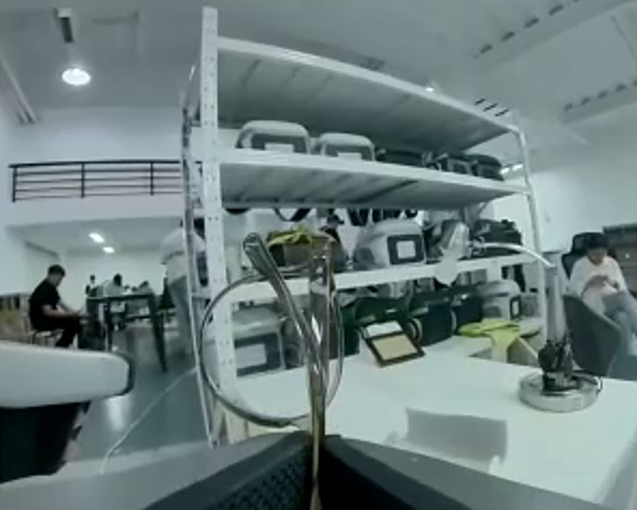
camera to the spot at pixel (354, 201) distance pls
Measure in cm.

It's about 183.6 cm away.

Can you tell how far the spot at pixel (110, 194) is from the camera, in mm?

It's about 5653 mm away.

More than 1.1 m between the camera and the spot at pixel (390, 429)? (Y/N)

N

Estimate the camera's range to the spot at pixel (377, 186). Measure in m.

About 1.535 m from the camera.

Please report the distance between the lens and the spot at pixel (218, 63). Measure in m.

Looks like 1.084 m.

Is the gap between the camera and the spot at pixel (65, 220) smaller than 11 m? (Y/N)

Y

